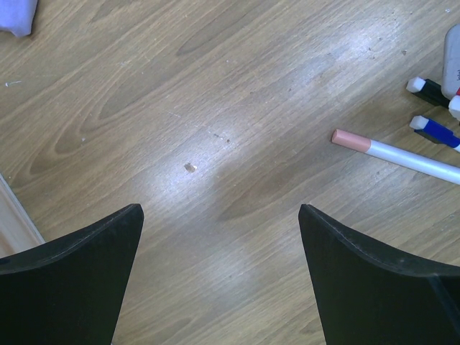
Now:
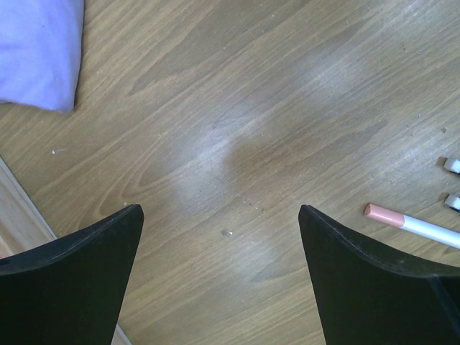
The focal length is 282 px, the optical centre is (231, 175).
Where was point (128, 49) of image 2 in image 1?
out of view
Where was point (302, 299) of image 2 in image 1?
[271, 239]
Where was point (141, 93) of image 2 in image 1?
[105, 20]
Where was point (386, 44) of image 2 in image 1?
out of view
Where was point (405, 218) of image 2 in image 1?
[372, 143]
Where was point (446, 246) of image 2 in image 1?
[414, 173]
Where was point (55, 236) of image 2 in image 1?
[4, 180]
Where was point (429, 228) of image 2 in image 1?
[396, 151]
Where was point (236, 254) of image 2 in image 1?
[201, 190]
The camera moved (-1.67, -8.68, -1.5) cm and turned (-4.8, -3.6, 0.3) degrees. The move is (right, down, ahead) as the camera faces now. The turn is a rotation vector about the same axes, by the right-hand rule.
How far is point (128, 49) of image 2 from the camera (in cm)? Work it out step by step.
Match in image 1: out of view, so can't triangulate
Estimated depth ≈ 26.2 cm
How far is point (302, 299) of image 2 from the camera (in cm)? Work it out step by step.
Match in image 1: (271, 239)
Lens distortion: small
With the camera's turn undone = (271, 239) rotated by (4.8, 3.6, -0.3) degrees = (289, 215)
Shift in y = 215 − 299 = -84 px
Pixels from centre = 215 − 175 = 40 px
Depth = (focal length × move down − pixels from centre × move ahead) / shift = (282 × (-8.68) − 40 × (-1.5)) / (-84) = (-2447.76 − (-60)) / (-84) = -2387.76 / (-84) = 28.4 cm
